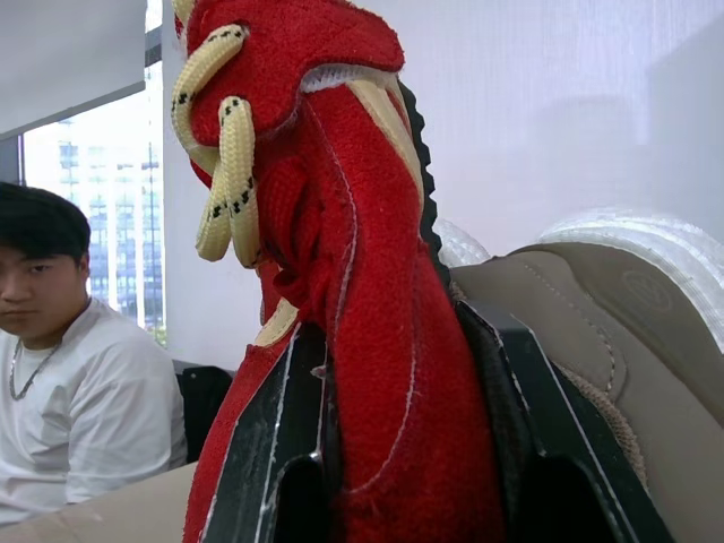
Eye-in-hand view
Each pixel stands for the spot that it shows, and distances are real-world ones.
distance from the spot at [321, 458] to the spot at [316, 53]? 3 inches
What is the distance between the camera and the spot at [201, 57]? 3 inches
Tell me the distance from the camera to the spot at [276, 425]. 2 inches
Estimate how far from the lens the spot at [235, 197] is. 3 inches
